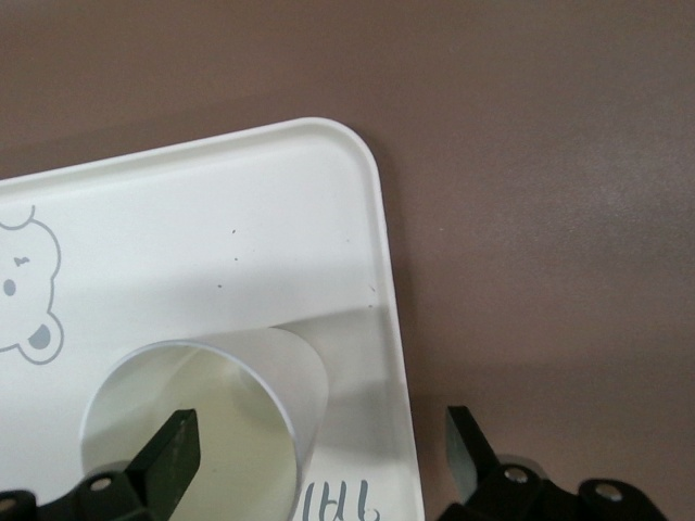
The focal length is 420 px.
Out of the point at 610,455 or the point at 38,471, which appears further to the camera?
the point at 38,471

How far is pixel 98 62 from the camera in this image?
227 millimetres

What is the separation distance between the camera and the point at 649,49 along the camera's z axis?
0.595 ft

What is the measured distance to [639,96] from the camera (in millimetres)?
182

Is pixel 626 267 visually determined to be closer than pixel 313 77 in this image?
Yes

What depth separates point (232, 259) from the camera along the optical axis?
21.4cm

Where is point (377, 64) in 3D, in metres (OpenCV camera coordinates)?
(0.013, -0.095, 0.202)

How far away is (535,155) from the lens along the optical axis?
7.49 inches

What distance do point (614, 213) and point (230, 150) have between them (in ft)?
0.60

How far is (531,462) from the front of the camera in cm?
19.3

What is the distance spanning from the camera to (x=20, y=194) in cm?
23.5

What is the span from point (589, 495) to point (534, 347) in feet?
0.34

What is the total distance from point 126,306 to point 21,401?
3.53 inches

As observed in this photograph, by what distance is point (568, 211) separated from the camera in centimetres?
18.8

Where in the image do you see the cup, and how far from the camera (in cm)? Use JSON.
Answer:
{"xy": [217, 392], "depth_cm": 20.5}

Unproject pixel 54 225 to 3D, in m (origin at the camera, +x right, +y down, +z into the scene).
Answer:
(-0.165, -0.021, 0.233)

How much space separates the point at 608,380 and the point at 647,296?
4.1 centimetres
